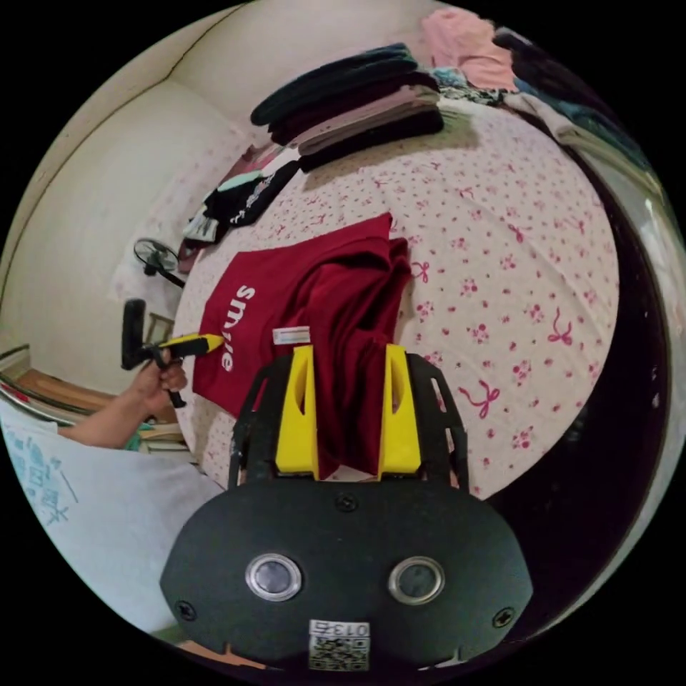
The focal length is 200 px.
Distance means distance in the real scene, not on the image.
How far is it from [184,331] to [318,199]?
0.533 m

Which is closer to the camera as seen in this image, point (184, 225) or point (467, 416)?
point (467, 416)

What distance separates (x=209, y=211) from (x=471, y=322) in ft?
2.433

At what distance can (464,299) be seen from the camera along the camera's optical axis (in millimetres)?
143

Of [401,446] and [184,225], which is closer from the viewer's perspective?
[401,446]

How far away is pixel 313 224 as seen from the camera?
0.277 meters

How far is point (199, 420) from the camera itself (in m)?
0.317

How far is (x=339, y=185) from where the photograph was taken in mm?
278

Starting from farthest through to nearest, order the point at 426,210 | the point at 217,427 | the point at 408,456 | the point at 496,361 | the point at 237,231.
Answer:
1. the point at 237,231
2. the point at 217,427
3. the point at 426,210
4. the point at 496,361
5. the point at 408,456

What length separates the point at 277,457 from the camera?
0.061 metres

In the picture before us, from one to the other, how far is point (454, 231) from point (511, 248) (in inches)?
2.25

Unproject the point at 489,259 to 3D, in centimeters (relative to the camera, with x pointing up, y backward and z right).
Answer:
(7.7, -13.7, 12.6)

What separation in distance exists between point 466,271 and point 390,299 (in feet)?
0.239

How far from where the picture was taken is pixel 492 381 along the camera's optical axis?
11.9cm

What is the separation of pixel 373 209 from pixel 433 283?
0.474 feet

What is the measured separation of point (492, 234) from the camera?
0.455 feet

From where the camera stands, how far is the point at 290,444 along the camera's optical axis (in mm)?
65

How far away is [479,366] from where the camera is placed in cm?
12.6

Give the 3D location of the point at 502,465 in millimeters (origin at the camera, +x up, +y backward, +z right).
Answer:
(-82, -99, 111)

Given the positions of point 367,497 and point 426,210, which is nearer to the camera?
point 367,497

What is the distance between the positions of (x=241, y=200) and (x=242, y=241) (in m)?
0.211

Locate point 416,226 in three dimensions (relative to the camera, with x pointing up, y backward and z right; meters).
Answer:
(0.130, -0.182, 0.076)

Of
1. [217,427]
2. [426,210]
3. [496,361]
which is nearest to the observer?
[496,361]
